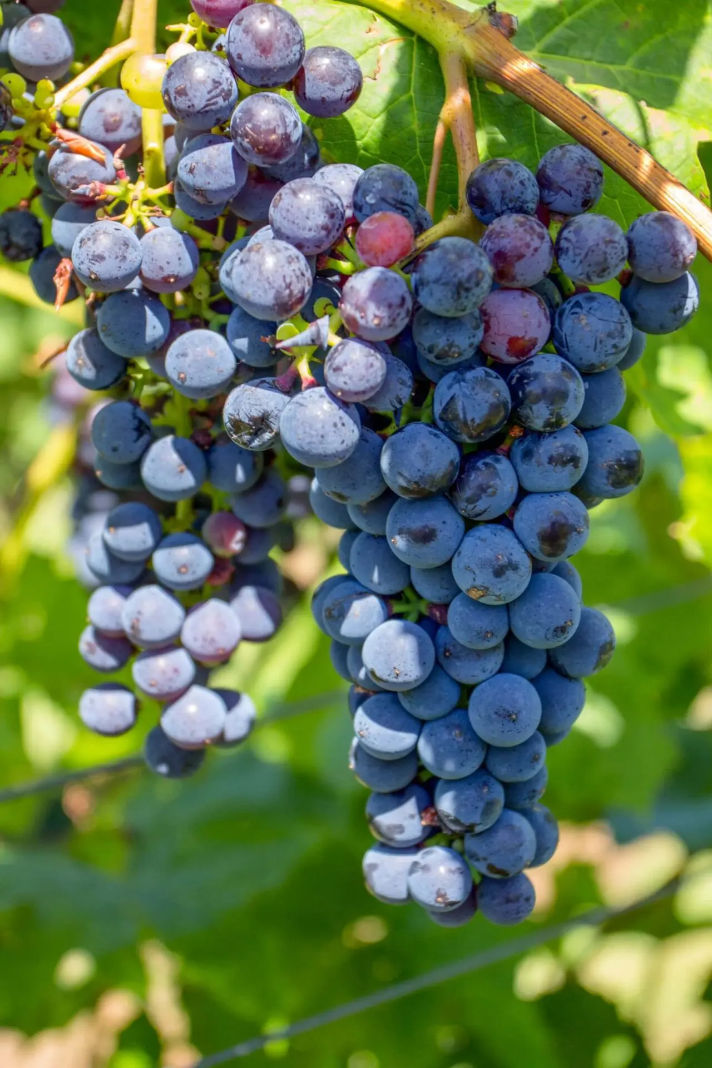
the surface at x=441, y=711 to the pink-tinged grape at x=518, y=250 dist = 8.9 centimeters
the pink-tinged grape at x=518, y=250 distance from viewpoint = 27.8 centimeters
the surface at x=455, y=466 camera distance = 28.5 centimeters
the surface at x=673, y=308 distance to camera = 29.4 centimeters
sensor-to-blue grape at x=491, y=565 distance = 28.7 centimeters
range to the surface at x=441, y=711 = 30.6 centimeters
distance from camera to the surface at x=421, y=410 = 29.5 centimeters
